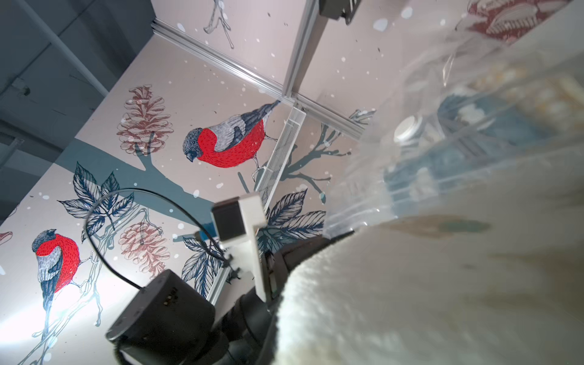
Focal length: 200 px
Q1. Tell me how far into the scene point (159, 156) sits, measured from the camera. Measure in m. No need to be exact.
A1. 0.67m.

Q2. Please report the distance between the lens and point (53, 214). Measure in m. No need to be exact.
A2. 0.57m.

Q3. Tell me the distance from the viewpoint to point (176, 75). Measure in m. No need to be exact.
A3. 0.75m.

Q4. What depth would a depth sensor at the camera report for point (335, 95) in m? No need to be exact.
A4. 0.77m.

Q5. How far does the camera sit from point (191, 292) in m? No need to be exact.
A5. 0.19m.

